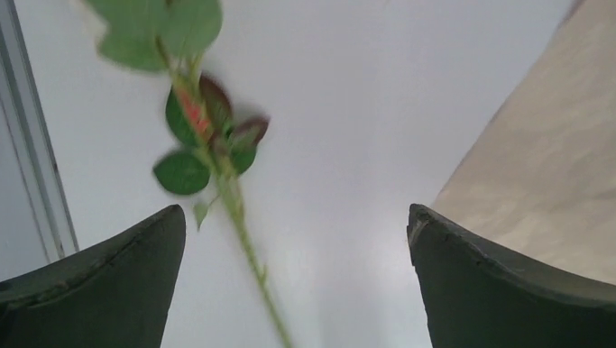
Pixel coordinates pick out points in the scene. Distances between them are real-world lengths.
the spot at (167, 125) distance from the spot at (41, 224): 13.8 cm
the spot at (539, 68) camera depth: 25.0 cm
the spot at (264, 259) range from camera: 29.7 cm
